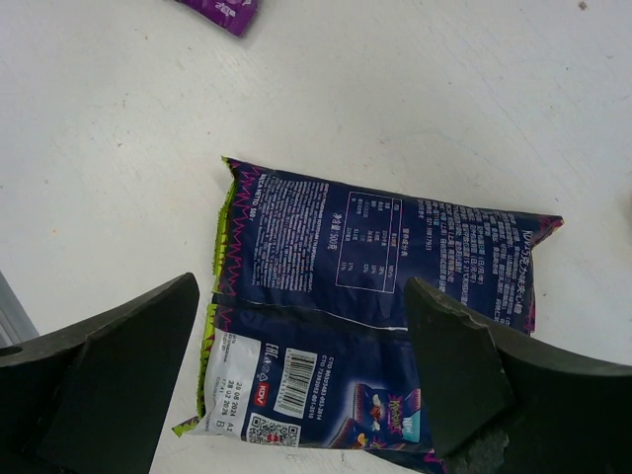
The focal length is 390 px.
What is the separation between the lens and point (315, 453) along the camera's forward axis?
0.893 ft

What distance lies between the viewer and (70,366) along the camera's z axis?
0.238 ft

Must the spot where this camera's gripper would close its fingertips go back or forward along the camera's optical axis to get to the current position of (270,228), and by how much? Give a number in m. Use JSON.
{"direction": "forward", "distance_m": 0.091}

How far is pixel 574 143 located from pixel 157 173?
310 millimetres

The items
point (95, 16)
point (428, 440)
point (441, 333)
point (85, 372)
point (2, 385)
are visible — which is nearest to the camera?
point (2, 385)

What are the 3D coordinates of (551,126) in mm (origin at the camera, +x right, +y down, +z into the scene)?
(171, -85, 279)

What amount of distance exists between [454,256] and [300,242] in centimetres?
9.2

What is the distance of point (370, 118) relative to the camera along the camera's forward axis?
0.29m

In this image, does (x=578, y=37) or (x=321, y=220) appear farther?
(x=578, y=37)

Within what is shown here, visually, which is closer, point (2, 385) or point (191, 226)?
point (2, 385)

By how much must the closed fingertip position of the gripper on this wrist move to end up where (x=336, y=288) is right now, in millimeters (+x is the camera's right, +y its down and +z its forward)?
(18, 10, 77)

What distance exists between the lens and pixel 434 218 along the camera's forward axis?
0.24m

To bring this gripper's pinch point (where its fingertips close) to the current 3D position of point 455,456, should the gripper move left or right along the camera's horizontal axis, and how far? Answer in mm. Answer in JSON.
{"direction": "right", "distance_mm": 42}

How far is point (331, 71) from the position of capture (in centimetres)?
29.4

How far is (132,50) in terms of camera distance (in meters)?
0.31

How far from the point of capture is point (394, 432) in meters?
0.22

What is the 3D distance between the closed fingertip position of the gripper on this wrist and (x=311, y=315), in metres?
0.08

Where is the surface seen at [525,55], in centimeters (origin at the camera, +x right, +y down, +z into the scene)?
(15.5, -13.9, 28.4)

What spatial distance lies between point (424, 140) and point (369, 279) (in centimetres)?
12.5

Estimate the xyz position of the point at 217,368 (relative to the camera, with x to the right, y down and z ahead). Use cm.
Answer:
(-6.0, 7.7, 23.6)

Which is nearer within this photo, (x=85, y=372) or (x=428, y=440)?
(x=85, y=372)

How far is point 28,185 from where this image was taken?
304 mm

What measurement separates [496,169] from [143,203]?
265 mm

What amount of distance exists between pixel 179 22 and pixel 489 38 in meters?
0.24

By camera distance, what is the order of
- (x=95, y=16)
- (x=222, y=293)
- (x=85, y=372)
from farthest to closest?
(x=95, y=16), (x=222, y=293), (x=85, y=372)

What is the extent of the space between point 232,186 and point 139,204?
3.40 inches

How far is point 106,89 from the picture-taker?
305 mm
